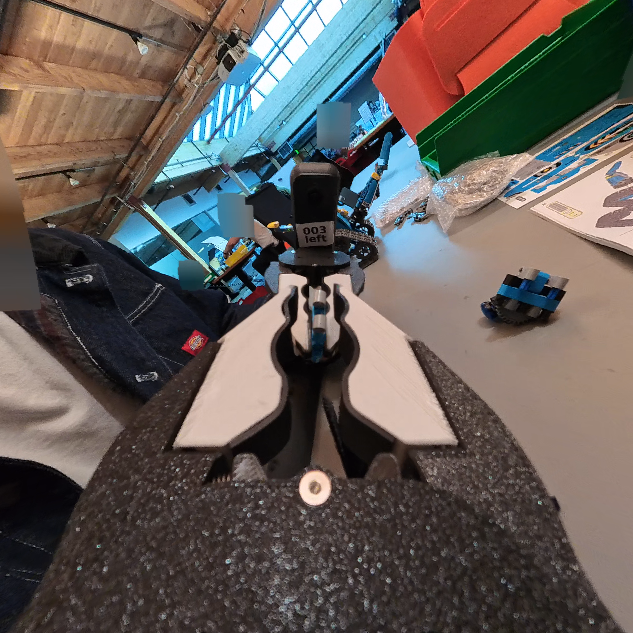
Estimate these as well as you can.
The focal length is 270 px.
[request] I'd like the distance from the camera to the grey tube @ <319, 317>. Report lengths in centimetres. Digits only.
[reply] 15.1
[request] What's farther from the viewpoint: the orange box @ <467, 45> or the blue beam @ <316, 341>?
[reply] orange box
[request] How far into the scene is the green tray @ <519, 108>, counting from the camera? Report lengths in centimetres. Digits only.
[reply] 39.0
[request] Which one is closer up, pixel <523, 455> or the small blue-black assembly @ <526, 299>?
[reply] pixel <523, 455>
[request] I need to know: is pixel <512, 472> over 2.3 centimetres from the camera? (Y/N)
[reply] Y
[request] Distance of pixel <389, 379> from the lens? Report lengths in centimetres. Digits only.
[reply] 7.9
